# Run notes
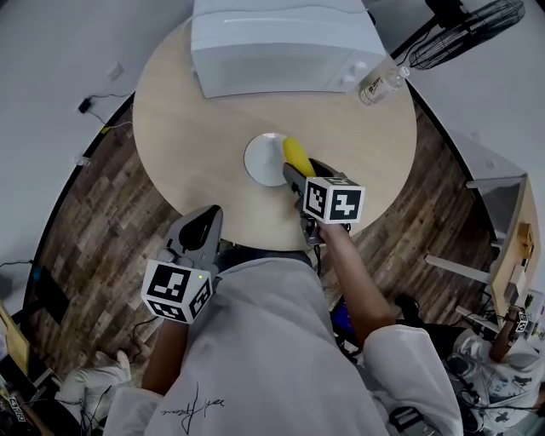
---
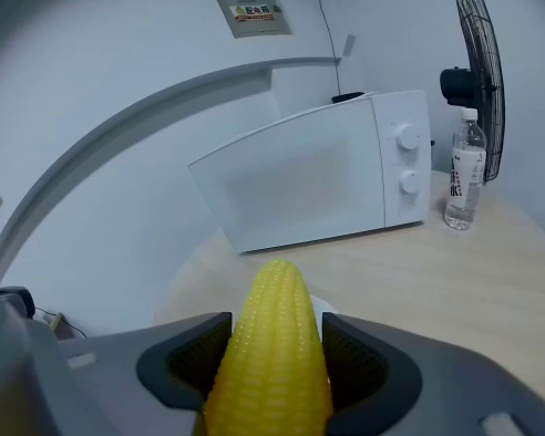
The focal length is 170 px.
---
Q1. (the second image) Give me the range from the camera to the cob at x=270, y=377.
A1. It's roughly 2.0 inches from the lens.

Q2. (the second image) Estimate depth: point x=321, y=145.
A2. It's roughly 10.2 inches from the lens.

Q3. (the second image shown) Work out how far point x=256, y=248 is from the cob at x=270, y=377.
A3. My estimate is 13.9 inches.

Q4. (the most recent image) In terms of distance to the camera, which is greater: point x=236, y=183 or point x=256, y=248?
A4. Point x=256, y=248 is deeper.

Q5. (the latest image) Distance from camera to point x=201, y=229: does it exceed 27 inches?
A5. yes

